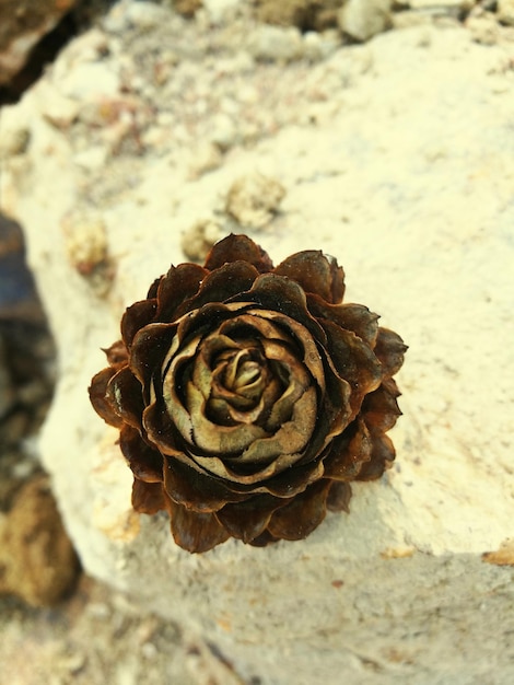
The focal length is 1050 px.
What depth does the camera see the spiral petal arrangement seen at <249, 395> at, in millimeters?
188
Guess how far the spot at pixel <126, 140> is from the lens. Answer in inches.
11.0
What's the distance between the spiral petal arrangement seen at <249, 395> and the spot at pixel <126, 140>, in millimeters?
116
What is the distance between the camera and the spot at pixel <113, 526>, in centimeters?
23.0
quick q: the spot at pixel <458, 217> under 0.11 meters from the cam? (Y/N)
N.
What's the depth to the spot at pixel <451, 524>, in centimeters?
21.5
